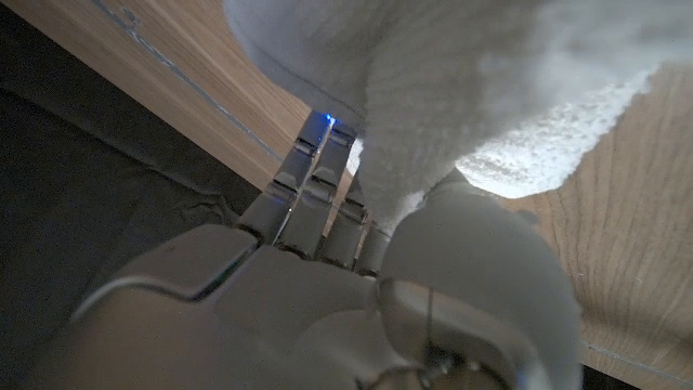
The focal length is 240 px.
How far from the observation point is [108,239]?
408mm

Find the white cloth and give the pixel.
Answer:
[455, 98]

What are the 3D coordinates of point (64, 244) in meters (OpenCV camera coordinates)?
(-0.445, 0.059, 0.375)

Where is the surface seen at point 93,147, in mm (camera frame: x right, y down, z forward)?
(-429, -86, 402)

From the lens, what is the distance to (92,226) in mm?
396

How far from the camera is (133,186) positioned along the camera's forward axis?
0.434 m

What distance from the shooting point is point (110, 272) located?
40.8 centimetres

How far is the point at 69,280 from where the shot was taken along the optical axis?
1.235 ft

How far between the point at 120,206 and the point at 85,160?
8.1cm

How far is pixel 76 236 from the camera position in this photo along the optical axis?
0.384m

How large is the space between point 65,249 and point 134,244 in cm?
8.0

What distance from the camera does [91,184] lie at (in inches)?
15.63

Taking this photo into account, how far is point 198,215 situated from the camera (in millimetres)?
499
